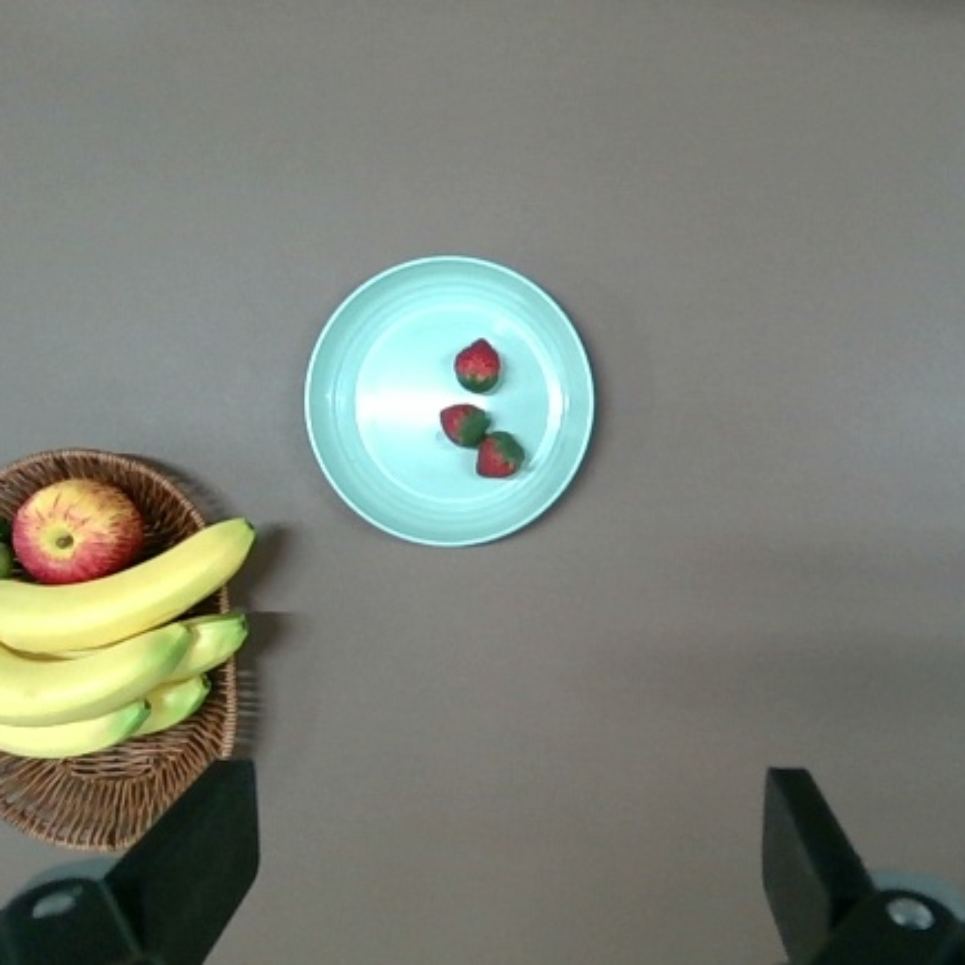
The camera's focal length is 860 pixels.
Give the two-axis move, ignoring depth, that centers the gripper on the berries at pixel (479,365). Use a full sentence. The in-plane displacement between the gripper axis and the berries at pixel (479,365) amounts to 5 centimetres to the left and 11 centimetres up.
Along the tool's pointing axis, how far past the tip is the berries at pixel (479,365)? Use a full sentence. For the fingertips to be even with the berries at pixel (479,365), the arm must advance 43 centimetres.
